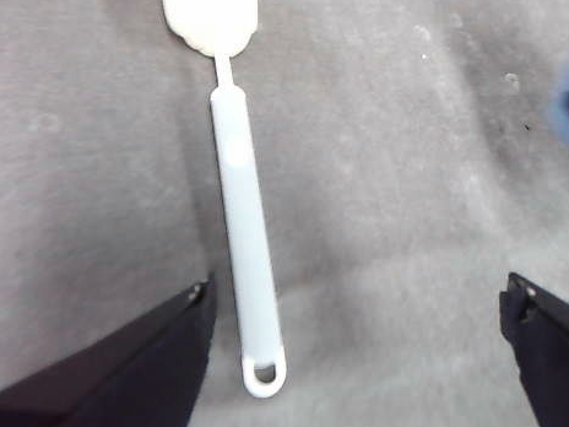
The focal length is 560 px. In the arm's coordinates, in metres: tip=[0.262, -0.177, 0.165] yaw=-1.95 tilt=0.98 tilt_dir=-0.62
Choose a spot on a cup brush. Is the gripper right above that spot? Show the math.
Cup brush: at (236, 180)
Going straight down, the gripper lands at: (249, 418)
Error right in the image ≈ -0.023 m
Error up in the image ≈ 0.109 m
Image right, in the arm's axes = (cos(yaw), sin(yaw)) = (cos(-1.95), sin(-1.95)) = (-0.370, -0.929)
Image up, in the arm's axes = (-sin(yaw), cos(yaw)) = (0.929, -0.370)
Move = error right × image right + error up × image up = -0.023 × (-0.370, -0.929) + 0.109 × (0.929, -0.370) = (0.110, -0.019) m
Target = tip + move = (0.262, -0.177) + (0.110, -0.019) = (0.372, -0.196) m
Length of the move = √(0.110² + (-0.019)²) = 0.112 m
Lined up (within 0.02 m)? 0.112 ≥ 0.02, so no
